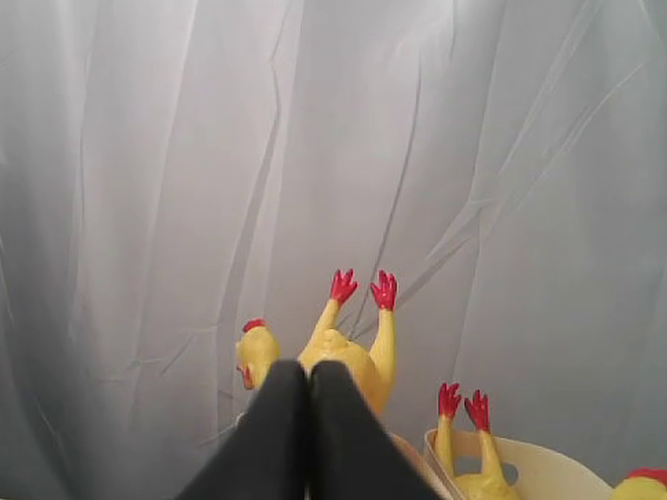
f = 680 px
**Question:** Estimate depth: the spot at column 65, row 240.
1. 84.1 cm 2. 167.6 cm
**Answer:** 1

**Question:** Need depth of the spot at column 182, row 252 from the camera.
1. 57.8 cm 2. 83.1 cm
**Answer:** 2

**Question:** Which is closest to the camera between the spot at column 367, row 382 and the spot at column 564, row 157?
1. the spot at column 367, row 382 2. the spot at column 564, row 157
**Answer:** 1

**Question:** Could you tell me how far apart the spot at column 65, row 240 and the spot at column 564, row 157 really are?
1. 64.1 cm 2. 129.2 cm
**Answer:** 1

**Question:** How far is the spot at column 394, row 247 from me, looking through this camera?
1. 86.5 cm 2. 41.7 cm
**Answer:** 1

**Question:** What's the camera depth reading for the spot at column 467, row 274?
1. 289.6 cm 2. 195.0 cm 3. 131.3 cm 4. 88.4 cm
**Answer:** 4

